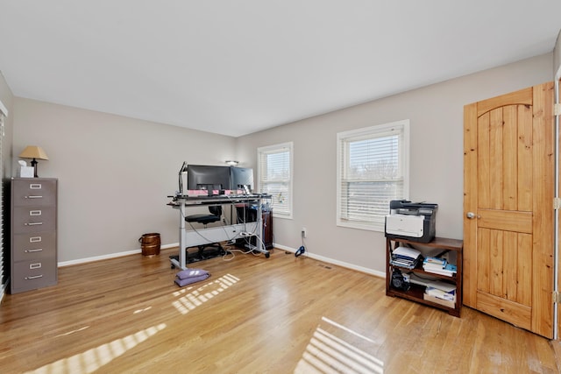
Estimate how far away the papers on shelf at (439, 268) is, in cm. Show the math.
Endpoints: (422, 262), (457, 269)
True size ~ 34.8 cm
Size in the image = sqrt((457 - 422)**2 + (269 - 262)**2) = 36 px
Focal length ~ 230 px
Distance = focal length * true size / size in the image = 230 * 34.8 / 36 = 222.3 cm
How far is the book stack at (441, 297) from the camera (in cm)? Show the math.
Endpoints: (423, 293), (455, 302)
True size ~ 32.3 cm
Size in the image = sqrt((455 - 423)**2 + (302 - 293)**2) = 33 px
Distance = focal length * true size / size in the image = 230 * 32.3 / 33 = 225.1 cm
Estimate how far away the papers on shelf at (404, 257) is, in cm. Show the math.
Endpoints: (391, 253), (423, 260)
True size ~ 35.4 cm
Size in the image = sqrt((423 - 391)**2 + (260 - 253)**2) = 33 px
Distance = focal length * true size / size in the image = 230 * 35.4 / 33 = 246.7 cm
